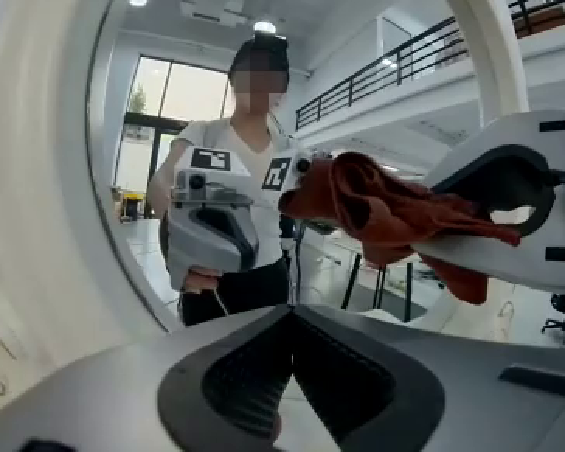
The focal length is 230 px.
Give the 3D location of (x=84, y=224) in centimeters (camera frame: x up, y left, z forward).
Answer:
(-0.2, 9.3, 9.3)

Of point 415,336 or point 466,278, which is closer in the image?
point 415,336

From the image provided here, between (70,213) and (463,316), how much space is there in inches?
14.57

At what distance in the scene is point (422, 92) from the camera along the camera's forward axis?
2419mm

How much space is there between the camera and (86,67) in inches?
3.31

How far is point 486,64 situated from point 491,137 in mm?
281

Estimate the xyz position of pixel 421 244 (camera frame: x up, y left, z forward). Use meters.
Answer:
(-0.013, -0.084, 0.132)

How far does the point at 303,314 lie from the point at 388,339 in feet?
0.134

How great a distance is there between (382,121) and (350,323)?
3.788 m

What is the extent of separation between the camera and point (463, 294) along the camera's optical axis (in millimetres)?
123

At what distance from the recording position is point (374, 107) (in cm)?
321.6

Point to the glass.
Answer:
[255,31]

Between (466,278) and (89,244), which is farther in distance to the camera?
(466,278)

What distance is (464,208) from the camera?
11.3 centimetres

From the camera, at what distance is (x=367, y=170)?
121 mm

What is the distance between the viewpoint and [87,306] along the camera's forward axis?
3.56 inches

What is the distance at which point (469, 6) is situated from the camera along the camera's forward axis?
19.0 centimetres

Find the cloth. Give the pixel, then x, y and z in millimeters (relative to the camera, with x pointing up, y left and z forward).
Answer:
[387, 208], at (8, -52, 110)

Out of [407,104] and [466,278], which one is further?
[407,104]
